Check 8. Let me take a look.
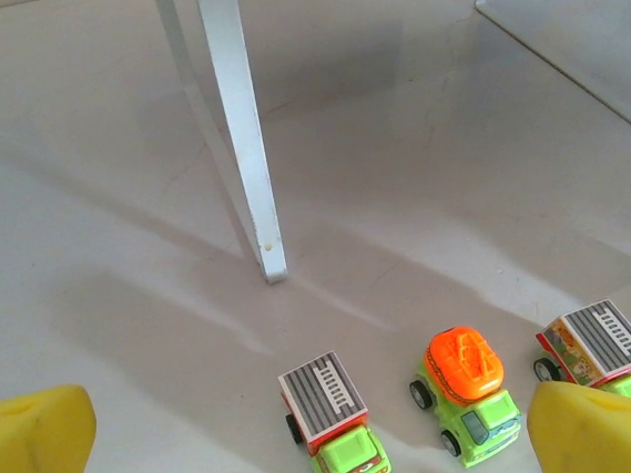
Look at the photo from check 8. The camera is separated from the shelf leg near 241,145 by 167 mm.
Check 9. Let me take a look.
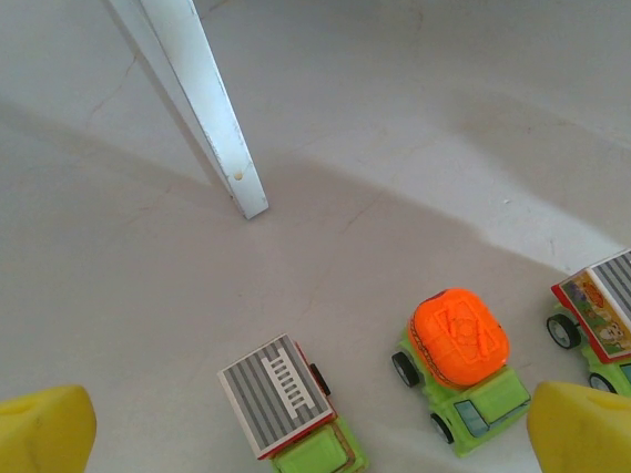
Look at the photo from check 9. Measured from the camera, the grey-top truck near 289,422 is 127 mm away.
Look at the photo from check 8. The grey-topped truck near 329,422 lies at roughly 163 mm from the camera.
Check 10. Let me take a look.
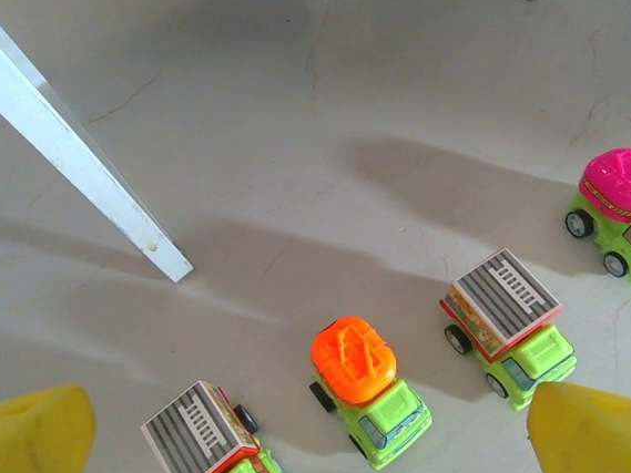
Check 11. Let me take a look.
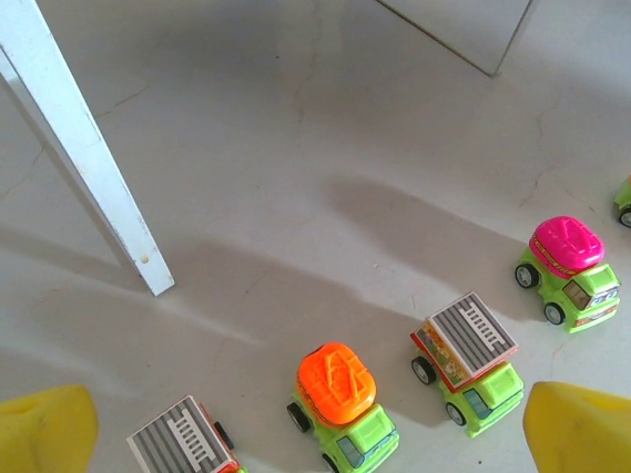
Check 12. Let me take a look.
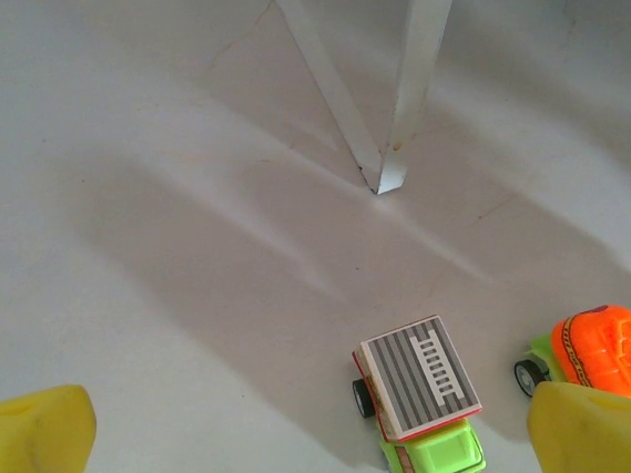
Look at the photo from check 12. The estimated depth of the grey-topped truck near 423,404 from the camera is 121 mm.
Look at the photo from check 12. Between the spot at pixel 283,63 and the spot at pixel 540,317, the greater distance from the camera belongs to the spot at pixel 283,63.
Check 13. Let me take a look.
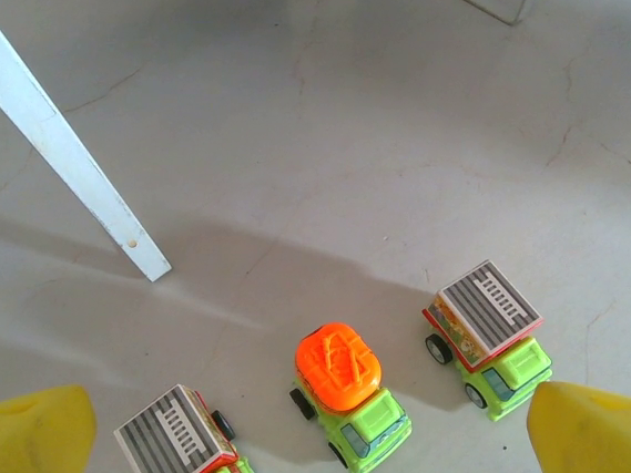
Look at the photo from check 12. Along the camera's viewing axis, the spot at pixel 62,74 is 220 mm out.
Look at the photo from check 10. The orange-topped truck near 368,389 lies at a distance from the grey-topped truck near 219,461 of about 55 mm.
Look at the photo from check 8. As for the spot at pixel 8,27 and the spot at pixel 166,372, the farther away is the spot at pixel 8,27.
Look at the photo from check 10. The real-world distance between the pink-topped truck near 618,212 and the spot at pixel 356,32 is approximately 194 mm.
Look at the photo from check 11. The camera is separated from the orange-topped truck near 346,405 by 159 mm.
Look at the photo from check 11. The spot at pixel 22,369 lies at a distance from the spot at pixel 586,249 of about 265 mm.
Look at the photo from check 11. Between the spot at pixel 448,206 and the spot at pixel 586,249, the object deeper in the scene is the spot at pixel 448,206.
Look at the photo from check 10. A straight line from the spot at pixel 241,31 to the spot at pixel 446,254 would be 216 mm long.
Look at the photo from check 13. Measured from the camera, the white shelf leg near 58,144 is 129 mm away.
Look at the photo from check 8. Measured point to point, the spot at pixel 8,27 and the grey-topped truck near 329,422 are 497 mm apart.
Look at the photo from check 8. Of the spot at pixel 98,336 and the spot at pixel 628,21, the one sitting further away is the spot at pixel 628,21.
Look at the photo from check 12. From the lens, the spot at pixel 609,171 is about 197 mm away.
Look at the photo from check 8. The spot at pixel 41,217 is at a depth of 276 mm.
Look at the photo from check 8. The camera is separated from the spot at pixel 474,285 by 239 mm.
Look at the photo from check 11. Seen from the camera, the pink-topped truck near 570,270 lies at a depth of 207 mm.
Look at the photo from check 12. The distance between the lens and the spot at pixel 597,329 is 131 mm.
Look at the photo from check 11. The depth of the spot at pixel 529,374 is 207 mm.
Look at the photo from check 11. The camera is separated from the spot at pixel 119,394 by 189 mm.
